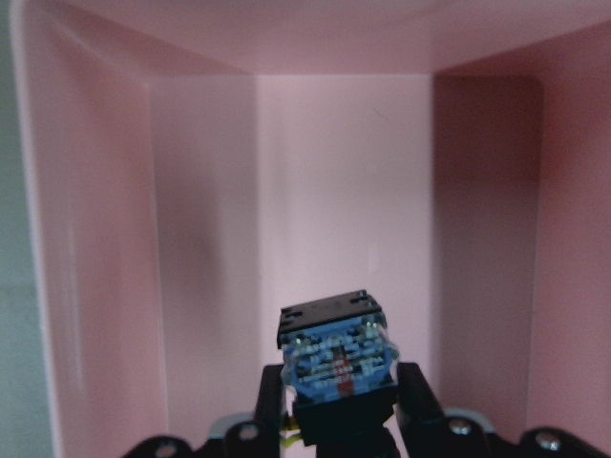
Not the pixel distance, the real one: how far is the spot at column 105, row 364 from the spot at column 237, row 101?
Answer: 5.8 inches
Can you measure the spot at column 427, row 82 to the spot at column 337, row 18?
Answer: 3.4 inches
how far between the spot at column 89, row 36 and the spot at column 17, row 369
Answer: 7.8 inches
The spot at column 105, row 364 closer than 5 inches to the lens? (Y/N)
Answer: N
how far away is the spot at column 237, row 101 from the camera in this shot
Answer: 9.6 inches
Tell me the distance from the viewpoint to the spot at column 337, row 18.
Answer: 6.8 inches
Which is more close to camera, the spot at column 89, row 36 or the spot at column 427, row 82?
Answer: the spot at column 89, row 36
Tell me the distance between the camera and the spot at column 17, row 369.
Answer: 10.3 inches
